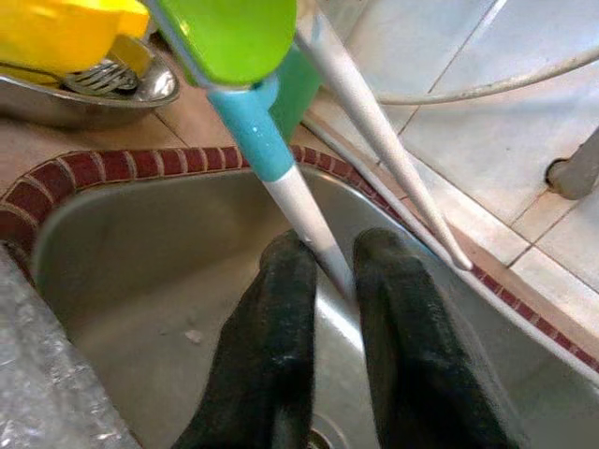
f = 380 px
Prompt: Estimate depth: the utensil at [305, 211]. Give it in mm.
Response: 79 millimetres, roughly.

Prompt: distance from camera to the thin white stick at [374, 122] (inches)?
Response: It's roughly 3.4 inches from the lens.

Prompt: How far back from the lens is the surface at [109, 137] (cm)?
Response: The depth is 21.6 centimetres.

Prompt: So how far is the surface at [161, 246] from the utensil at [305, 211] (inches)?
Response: ~8.8 inches

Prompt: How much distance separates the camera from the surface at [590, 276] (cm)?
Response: 37.6 centimetres.

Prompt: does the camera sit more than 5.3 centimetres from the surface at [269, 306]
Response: yes

